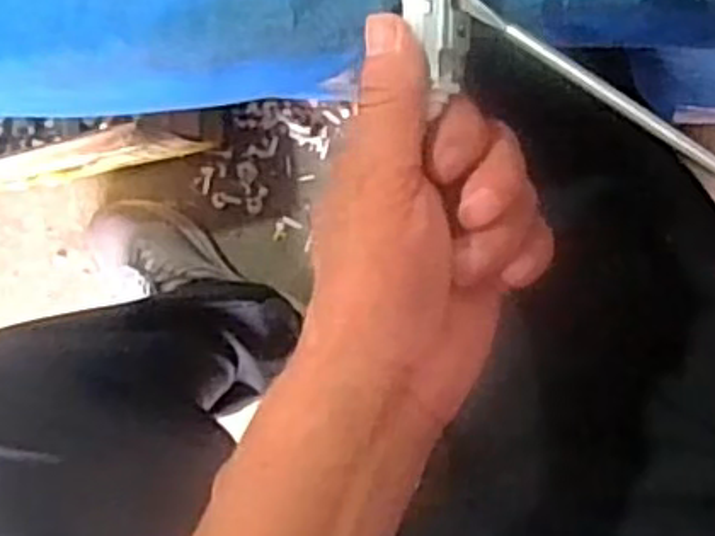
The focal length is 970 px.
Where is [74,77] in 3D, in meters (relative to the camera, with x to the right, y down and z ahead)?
(-0.106, -0.072, 0.366)

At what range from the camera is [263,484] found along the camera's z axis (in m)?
0.30

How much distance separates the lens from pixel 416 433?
319 mm

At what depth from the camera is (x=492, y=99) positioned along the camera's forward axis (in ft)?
1.34

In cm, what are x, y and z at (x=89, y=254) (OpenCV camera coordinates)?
(-28.3, -1.7, 105.2)

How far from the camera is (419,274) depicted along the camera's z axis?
303 millimetres

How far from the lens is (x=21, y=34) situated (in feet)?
1.20

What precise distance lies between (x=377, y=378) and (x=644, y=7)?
15.6 centimetres

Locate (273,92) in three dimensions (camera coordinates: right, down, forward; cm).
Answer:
(-3.2, -6.8, 37.3)

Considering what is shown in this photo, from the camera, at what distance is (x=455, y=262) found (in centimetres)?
32.2

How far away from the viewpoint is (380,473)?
0.31m

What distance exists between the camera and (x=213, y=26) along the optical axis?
351 mm

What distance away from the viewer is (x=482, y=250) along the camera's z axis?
323 mm

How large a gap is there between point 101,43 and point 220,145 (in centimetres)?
65.4
